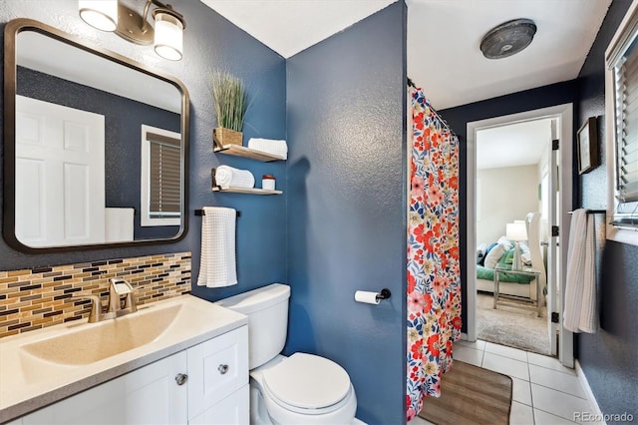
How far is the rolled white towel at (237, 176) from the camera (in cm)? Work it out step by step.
Endpoints: (214, 176), (254, 177)
Physical span ~ 20.9 cm
Span in the image = sqrt((254 - 214)**2 + (177 - 176)**2) = 40 px
Focal length ~ 270 px
Distance from the camera = focal length * physical span / span in the image = 270 * 20.9 / 40 = 141.1 cm
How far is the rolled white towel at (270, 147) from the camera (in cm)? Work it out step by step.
Endpoints: (247, 146), (287, 150)
Physical span ~ 24.1 cm
Span in the image = sqrt((287 - 247)**2 + (150 - 146)**2) = 40 px
Distance from the camera = focal length * physical span / span in the image = 270 * 24.1 / 40 = 162.7 cm
